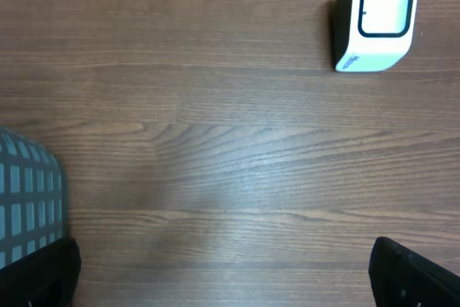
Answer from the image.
<question>Where does the grey basket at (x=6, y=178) sit laterally compared with the fingertips? In centimeters, please. A rough figure will do. Just the number. Count right as positive.</question>
<answer>-18</answer>
<question>How far forward must the end effector still travel before its fingertips draw level with the grey basket? In centimeters, please. A rough figure will do. Just the number.</question>
<answer>13</answer>
